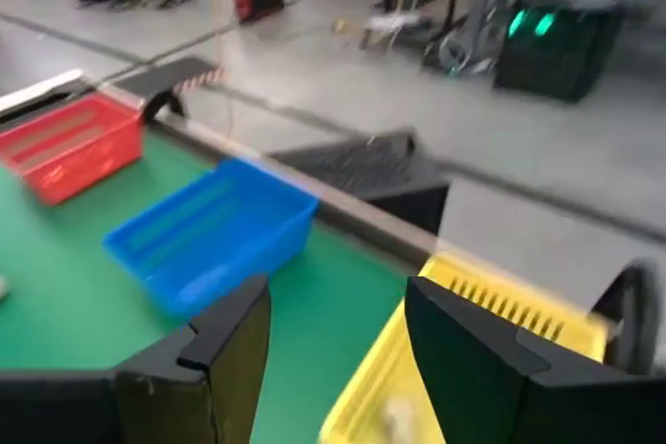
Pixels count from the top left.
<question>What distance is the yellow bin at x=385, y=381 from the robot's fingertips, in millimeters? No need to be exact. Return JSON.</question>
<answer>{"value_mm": 176}</answer>
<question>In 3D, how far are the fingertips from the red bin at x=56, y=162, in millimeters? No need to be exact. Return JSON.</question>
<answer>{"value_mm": 432}</answer>
